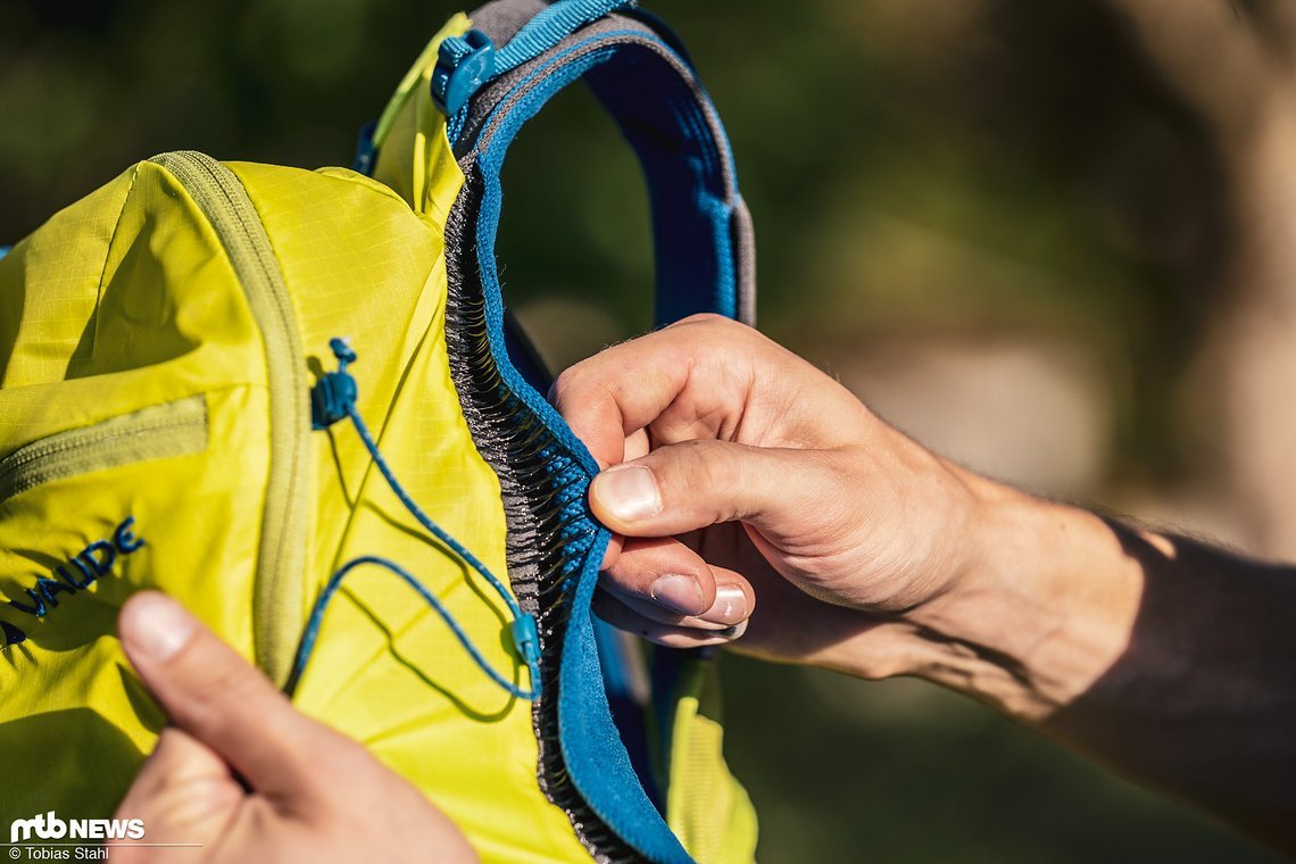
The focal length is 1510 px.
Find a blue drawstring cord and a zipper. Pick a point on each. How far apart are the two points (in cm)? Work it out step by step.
Blue drawstring cord: pixel (521, 625), depth ≈ 42.1 cm
Zipper: pixel (284, 407), depth ≈ 40.3 cm
Difference across the image ≈ 8.6 cm
Depth difference = 42.1 - 40.3 = 1.8 cm
Straight-line distance = √(difference across the image² + depth difference²) = √(8.6² + 1.8²) = 8.8 cm
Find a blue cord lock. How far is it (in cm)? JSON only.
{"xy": [334, 389], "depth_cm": 40.5}
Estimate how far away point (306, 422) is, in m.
0.404
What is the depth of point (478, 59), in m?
0.478
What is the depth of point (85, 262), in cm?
45.4
